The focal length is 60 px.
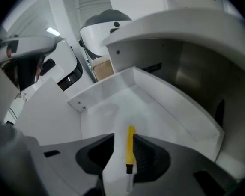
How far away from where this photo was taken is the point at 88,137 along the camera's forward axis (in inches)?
6.76

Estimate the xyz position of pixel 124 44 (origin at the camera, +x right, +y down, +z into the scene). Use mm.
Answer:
(5, -188, 193)

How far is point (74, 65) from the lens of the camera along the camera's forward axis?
1.576ft

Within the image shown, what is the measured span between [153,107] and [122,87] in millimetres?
143

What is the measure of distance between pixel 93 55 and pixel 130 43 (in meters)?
0.471

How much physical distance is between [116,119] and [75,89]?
22.32 inches

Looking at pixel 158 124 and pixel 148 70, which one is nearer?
pixel 158 124

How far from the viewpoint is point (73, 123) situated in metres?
0.179

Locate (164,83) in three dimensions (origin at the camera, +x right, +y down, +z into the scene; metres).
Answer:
(0.107, -0.039, 0.146)

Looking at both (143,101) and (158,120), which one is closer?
(158,120)

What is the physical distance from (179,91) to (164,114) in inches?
3.06

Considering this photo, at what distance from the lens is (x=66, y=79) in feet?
1.493

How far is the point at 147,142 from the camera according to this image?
0.207ft

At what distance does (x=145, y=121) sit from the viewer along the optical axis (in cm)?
16.4

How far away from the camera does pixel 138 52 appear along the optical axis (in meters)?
0.225

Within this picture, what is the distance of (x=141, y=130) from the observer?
0.152 meters

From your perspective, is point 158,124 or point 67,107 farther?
point 67,107
